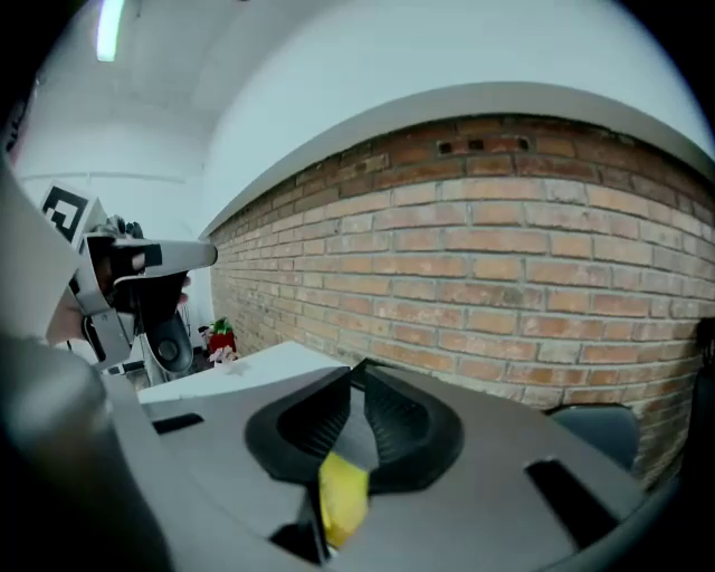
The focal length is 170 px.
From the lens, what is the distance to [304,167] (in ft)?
1.655

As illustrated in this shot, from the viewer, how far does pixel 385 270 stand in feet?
1.419

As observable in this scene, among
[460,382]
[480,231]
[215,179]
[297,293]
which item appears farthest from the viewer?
[215,179]

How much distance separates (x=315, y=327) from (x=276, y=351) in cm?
18.7

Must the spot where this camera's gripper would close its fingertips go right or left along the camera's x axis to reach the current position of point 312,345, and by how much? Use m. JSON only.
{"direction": "left", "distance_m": 0.169}

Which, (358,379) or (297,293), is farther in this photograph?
(297,293)

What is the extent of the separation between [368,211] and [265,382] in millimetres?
569

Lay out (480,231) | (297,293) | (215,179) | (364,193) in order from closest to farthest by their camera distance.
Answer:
(480,231) → (364,193) → (297,293) → (215,179)

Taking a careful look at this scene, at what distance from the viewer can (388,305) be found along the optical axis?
43.7cm

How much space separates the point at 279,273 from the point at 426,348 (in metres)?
0.637

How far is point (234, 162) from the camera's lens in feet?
2.202

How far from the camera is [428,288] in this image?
0.378 m

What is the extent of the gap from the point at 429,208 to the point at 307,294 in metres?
0.484

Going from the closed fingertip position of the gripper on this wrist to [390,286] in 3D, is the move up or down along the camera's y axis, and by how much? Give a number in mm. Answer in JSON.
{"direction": "up", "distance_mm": 44}

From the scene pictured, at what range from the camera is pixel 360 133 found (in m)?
0.348

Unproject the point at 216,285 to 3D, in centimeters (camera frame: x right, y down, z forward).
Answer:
(-142.5, 2.3, 140.7)

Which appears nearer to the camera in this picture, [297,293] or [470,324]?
[470,324]

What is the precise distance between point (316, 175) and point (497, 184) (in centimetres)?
55.5

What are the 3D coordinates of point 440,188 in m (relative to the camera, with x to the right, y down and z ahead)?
(0.193, -0.221, 0.337)

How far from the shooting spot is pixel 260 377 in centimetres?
42.6

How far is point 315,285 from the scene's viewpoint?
58.1 cm

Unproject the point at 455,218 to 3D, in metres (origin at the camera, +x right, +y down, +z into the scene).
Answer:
(0.217, -0.144, 0.330)

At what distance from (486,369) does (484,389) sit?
0.057m

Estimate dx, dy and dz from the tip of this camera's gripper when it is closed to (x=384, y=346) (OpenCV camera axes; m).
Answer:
(0.083, 0.125, 0.344)

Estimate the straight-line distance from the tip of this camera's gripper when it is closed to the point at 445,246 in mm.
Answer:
345

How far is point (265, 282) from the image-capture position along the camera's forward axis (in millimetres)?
784

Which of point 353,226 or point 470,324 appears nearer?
point 470,324
